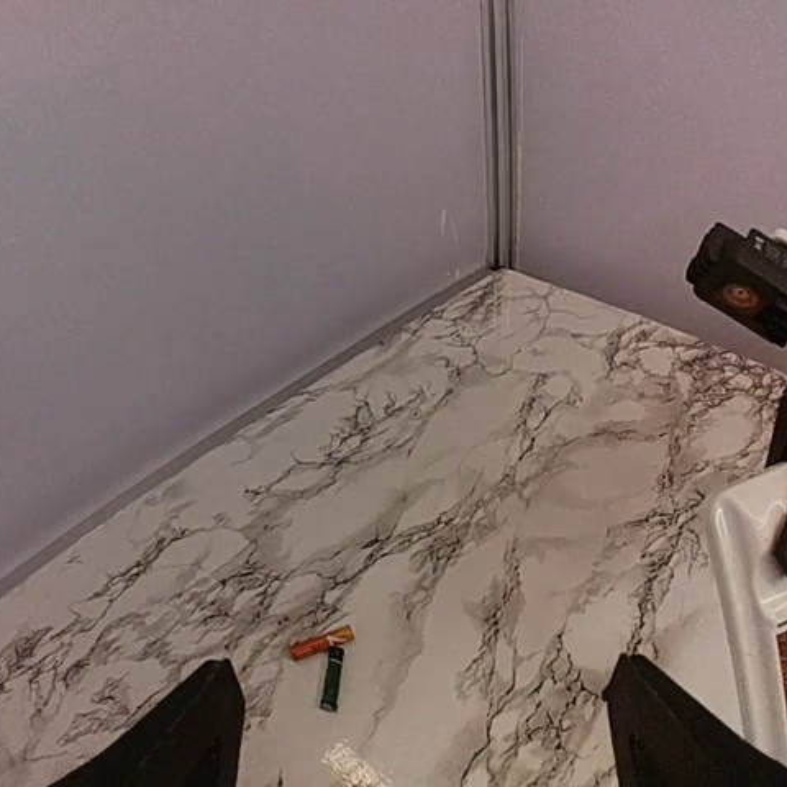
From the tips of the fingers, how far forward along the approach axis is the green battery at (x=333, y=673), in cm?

About 15.8cm.

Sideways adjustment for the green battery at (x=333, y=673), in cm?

Left by 5.5cm.

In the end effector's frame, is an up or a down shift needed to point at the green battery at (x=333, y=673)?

Down.

